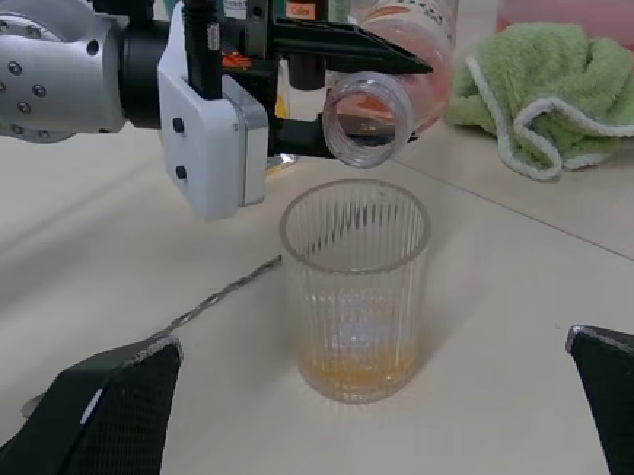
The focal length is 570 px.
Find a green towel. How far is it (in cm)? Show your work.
Location: (558, 93)
Opposite edges: (528, 175), (611, 41)
Size in the image = √((611 − 528)² + (175 − 41)²) = 158 px
Physical size ≈ 11.9 cm
Distance from the camera = focal length × physical size / size in the image = 570 × 11.9 / 158 = 42.9 cm
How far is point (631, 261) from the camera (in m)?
0.36
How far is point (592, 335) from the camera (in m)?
0.10
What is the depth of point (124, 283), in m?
0.36
